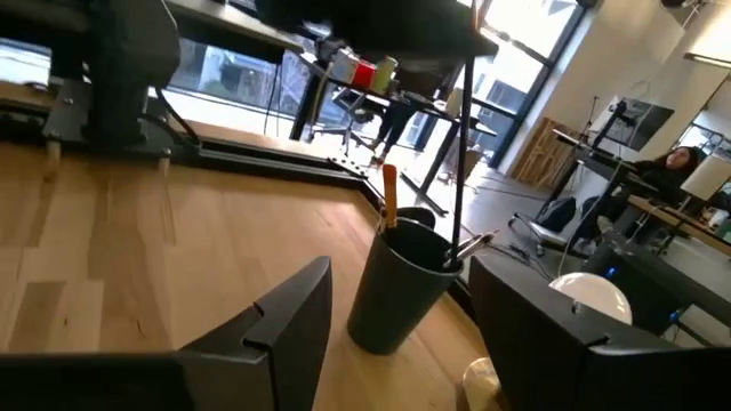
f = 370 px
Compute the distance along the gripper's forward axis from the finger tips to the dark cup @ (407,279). ~15.4 centimeters
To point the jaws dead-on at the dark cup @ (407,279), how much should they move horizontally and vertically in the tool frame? right by 1.5 centimeters, down by 9.9 centimeters
